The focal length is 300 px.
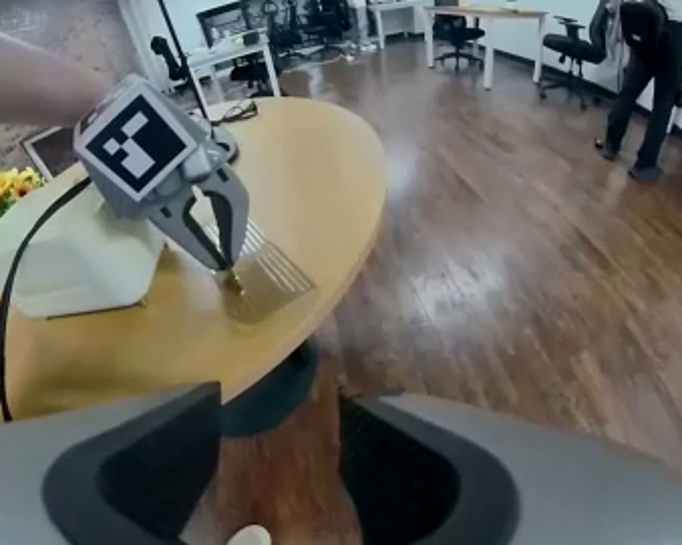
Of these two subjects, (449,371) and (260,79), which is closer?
(449,371)

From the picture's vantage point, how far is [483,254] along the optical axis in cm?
116.9

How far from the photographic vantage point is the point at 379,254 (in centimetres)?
122.4

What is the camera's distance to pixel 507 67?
9.342 feet

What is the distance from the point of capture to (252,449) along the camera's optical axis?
0.78 meters

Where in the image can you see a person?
[656,33]

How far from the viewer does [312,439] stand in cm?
79.5

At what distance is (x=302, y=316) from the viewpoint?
27.6cm

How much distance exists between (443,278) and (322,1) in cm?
472.0

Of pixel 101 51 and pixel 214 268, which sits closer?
pixel 214 268

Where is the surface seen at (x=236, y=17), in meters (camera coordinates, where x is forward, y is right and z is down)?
(3.324, -1.380, -3.710)

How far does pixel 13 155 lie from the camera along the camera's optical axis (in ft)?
4.99

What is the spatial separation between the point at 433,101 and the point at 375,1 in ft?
9.71

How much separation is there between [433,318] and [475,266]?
29.0cm

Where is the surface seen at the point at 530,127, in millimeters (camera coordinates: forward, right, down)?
(1848, 1337, -946)

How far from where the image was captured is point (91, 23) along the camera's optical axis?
7.940 ft

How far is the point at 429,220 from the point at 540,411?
84.0 cm

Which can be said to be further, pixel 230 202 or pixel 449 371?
pixel 449 371
